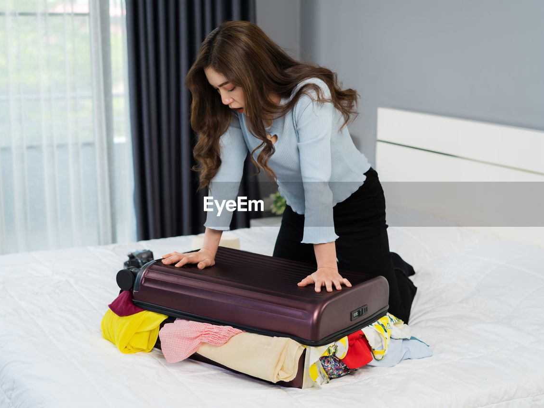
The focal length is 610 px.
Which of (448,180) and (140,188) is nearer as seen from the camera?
(448,180)

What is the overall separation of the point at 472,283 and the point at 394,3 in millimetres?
1659

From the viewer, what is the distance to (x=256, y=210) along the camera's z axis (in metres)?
3.98

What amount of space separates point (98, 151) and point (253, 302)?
2.26 meters

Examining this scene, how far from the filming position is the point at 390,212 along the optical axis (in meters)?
2.81

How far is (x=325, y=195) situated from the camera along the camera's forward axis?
1613 millimetres

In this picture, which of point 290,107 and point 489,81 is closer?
point 290,107

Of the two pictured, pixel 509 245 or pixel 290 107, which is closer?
pixel 290 107

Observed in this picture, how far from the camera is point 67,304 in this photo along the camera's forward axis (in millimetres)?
2014

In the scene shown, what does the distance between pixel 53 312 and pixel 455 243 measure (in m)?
1.56

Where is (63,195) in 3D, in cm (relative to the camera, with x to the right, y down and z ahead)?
(-118, -5, 348)

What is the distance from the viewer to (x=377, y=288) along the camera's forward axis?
163 cm

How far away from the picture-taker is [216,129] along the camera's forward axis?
5.90 feet

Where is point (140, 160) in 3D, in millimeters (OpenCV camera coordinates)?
(-767, -251, 3584)

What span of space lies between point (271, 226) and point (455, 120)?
1047 millimetres

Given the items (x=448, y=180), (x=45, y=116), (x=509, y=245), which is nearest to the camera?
(x=509, y=245)

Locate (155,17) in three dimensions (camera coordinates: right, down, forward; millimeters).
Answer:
(-671, -1070, 3532)

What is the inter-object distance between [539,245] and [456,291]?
50 centimetres

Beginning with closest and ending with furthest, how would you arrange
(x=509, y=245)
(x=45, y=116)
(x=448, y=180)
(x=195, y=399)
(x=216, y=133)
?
(x=195, y=399) → (x=216, y=133) → (x=509, y=245) → (x=448, y=180) → (x=45, y=116)

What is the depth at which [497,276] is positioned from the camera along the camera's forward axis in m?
2.17

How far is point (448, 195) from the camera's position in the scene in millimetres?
2834

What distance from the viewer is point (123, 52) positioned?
11.4ft

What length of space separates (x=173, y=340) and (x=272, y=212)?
2.47 meters
